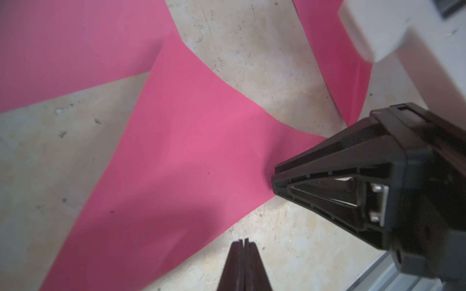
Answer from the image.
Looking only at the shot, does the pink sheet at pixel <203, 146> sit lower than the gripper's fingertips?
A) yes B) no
B

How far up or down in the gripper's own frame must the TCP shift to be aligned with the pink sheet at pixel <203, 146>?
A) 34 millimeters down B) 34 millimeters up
B

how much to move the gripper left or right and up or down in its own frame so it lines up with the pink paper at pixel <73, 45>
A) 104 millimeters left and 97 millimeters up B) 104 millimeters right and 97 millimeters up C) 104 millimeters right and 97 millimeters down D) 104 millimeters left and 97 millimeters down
A

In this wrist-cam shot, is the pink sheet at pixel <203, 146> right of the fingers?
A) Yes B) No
B

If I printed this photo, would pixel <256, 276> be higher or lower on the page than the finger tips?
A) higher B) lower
B

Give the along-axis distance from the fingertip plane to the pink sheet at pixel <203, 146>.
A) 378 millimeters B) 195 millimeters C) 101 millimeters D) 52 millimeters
D

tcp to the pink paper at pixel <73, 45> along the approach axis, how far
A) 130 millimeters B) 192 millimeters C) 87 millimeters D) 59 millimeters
D

